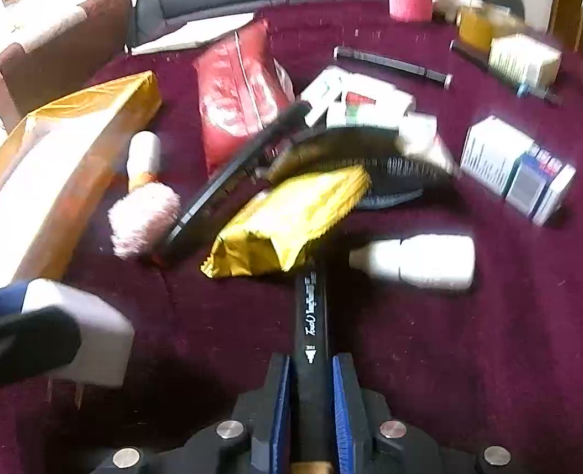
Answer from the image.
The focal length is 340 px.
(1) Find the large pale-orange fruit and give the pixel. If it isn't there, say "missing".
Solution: missing
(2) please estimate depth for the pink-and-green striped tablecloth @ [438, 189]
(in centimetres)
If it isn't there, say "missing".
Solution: missing
(3) Which of these is closer to the viewer: the spot at pixel [220, 55] or the spot at pixel [455, 53]?
Solution: The spot at pixel [220, 55] is closer to the camera.
(4) Find a black marker pen. Give the pixel, then the depth in centimetres. If it isn't there, say "missing".
Solution: [310, 341], 12.3 centimetres
(5) How far is the spot at pixel [197, 279] to the dark red tablecloth @ [547, 357] (centimetres)? If it isn't there, say "missing".
Solution: Around 20.9 centimetres, point to point.
